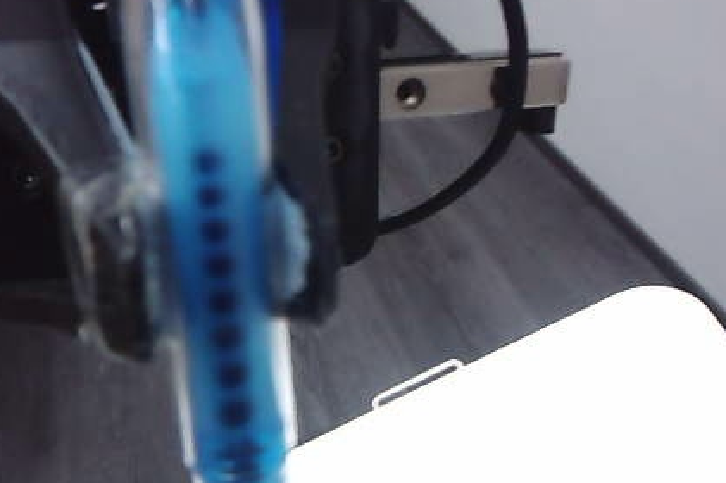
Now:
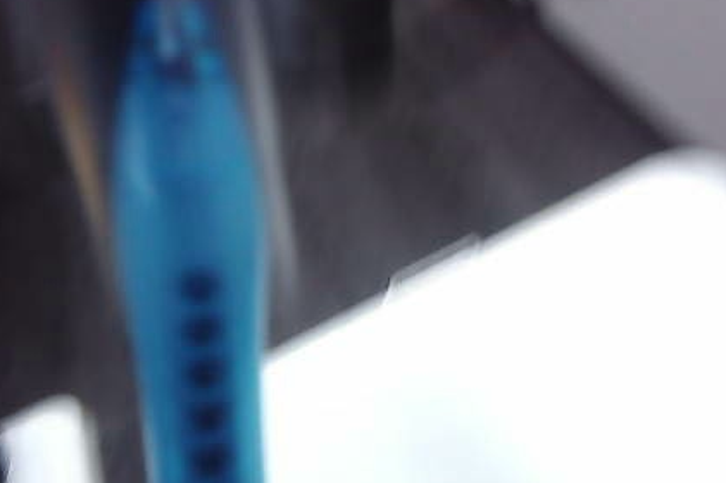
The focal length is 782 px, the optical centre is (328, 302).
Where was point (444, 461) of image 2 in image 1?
out of view
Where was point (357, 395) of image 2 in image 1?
out of view
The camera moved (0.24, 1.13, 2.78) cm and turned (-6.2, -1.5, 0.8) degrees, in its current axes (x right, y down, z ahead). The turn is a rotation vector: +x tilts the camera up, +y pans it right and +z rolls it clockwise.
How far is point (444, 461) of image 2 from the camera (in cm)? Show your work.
Same point in image 1: out of view, so can't triangulate
Depth by eye ≈ 55.4 cm
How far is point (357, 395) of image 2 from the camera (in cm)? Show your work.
Same point in image 1: out of view, so can't triangulate
Depth by eye ≈ 61.0 cm
